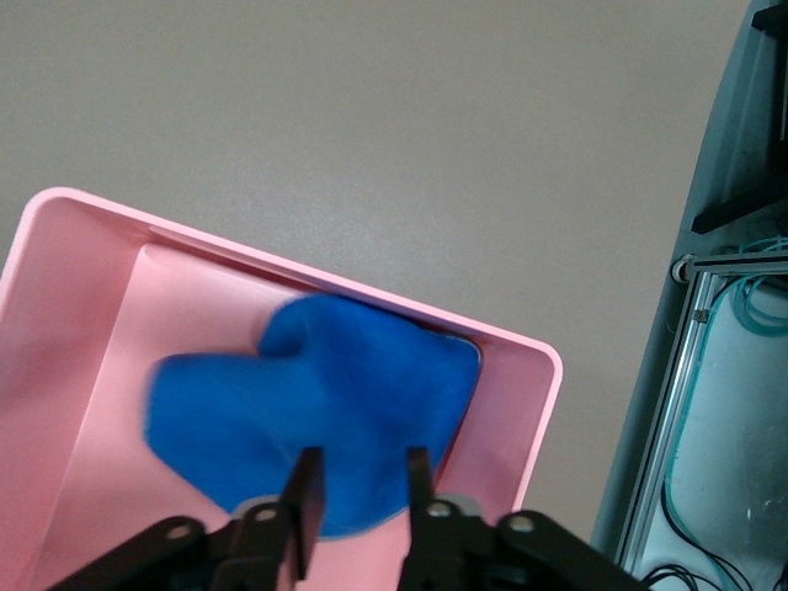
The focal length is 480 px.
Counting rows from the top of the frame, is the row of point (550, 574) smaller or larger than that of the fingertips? The row number is larger for point (550, 574).
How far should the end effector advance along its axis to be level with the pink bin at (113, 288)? The pink bin at (113, 288) is 0.113 meters ahead.
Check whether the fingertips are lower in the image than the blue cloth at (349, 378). Yes.
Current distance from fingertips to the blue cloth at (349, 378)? The blue cloth at (349, 378) is 0.095 meters away.
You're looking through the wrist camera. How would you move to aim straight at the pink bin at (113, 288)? Move 0.149 meters to the left and 0.052 meters up to align with the pink bin at (113, 288).
